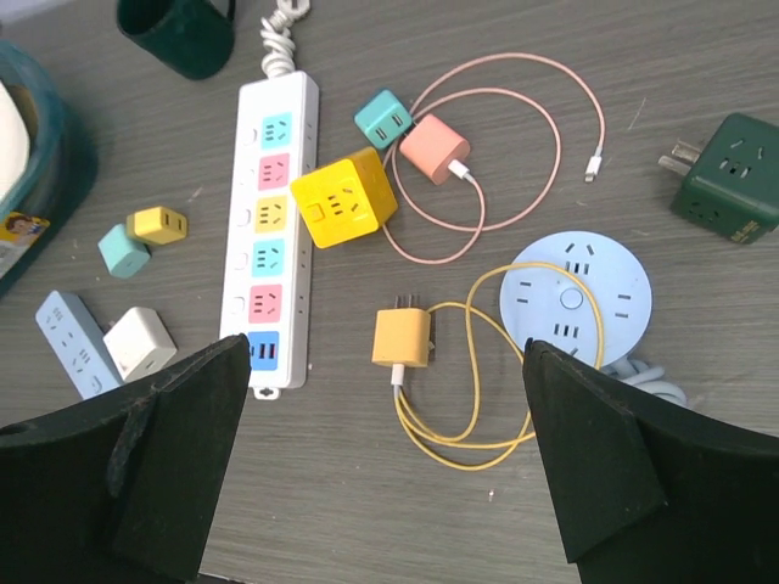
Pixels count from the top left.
The separation between the fingertips and the teal plug located at 382,118 measures 30cm.
The separation between the fingertips and the dark green cube adapter measures 26cm.
The separation between the fingertips and the yellow plug located at 402,340 measures 22cm.
